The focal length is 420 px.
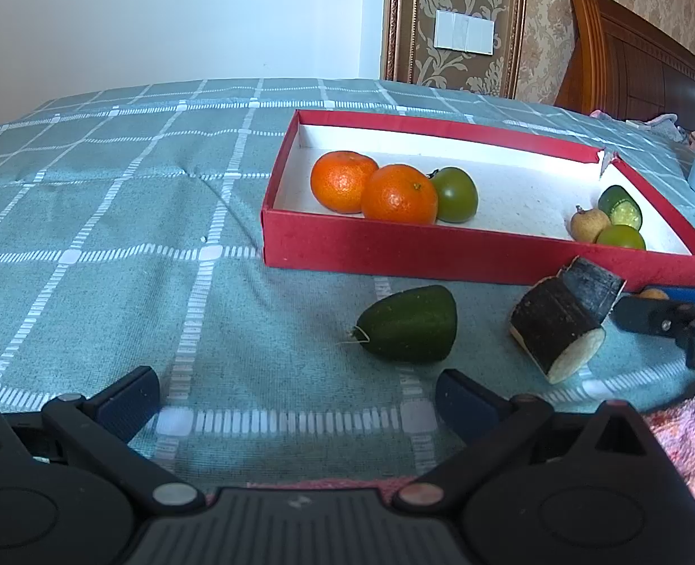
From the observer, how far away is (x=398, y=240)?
19.7 centimetres

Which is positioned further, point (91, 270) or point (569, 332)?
point (91, 270)

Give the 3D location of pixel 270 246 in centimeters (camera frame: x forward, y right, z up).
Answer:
(20.0, -3.7, 1.8)

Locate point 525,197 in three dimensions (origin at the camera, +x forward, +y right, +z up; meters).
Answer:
(0.311, 0.144, 0.067)

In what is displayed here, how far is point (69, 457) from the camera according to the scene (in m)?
0.07

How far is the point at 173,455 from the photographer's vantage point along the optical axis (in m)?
0.12

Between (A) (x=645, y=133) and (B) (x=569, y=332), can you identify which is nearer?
(B) (x=569, y=332)

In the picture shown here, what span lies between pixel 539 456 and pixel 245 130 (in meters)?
0.38

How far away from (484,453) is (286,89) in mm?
561

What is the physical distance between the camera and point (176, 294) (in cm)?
18.9

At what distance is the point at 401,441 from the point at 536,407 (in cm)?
6.0

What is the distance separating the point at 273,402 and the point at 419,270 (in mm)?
101

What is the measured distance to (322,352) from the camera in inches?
6.71

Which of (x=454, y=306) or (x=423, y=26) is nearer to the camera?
(x=454, y=306)

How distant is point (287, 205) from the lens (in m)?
0.26

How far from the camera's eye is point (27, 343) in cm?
15.0

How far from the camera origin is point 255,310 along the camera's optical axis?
0.18 meters

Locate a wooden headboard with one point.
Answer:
[637, 57]

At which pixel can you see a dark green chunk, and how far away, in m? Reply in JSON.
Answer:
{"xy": [410, 324], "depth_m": 0.158}
